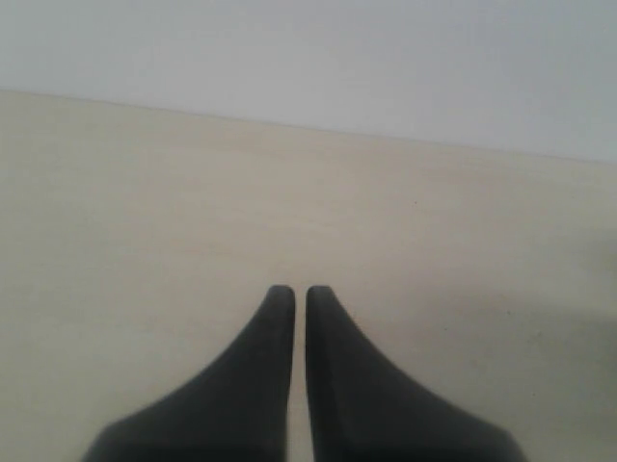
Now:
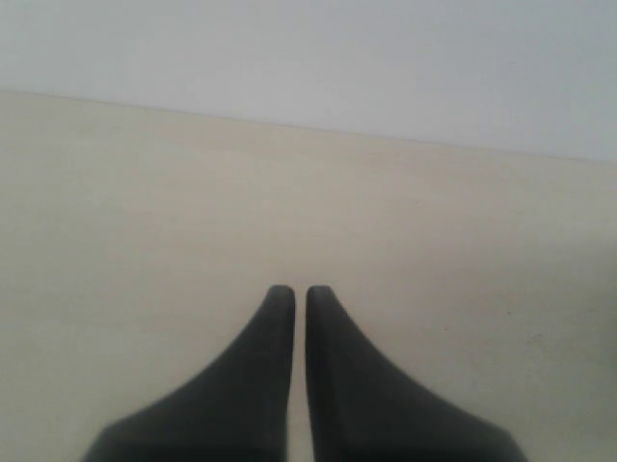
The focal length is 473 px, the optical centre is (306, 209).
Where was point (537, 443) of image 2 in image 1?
[537, 442]
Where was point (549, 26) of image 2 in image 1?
[547, 26]
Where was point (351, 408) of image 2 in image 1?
on the gripper
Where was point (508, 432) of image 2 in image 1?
[508, 432]
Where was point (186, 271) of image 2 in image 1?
[186, 272]
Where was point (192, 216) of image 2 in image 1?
[191, 216]
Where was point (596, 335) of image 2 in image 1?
[595, 334]
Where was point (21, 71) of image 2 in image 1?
[21, 73]
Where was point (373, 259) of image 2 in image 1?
[373, 259]
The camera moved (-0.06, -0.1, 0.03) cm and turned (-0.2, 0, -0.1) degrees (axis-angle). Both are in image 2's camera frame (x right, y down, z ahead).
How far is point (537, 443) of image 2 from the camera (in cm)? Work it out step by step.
Same point in image 1: (537, 442)
Lens distortion: small
Corrected for the turn = (537, 442) rotated by (0.2, 0, 0.1) degrees = (536, 440)
Shift in y = 440 - 443 = -3 px, too small to triangulate
Estimated depth ≈ 30.7 cm
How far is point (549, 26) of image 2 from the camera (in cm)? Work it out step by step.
Same point in image 1: (547, 26)
Lens distortion: small
Corrected for the turn = (547, 26) rotated by (0.2, 0, 0.1) degrees = (548, 25)
Shift in x = 548 - 549 = -1 px, too small to triangulate
Estimated depth ≈ 60.6 cm
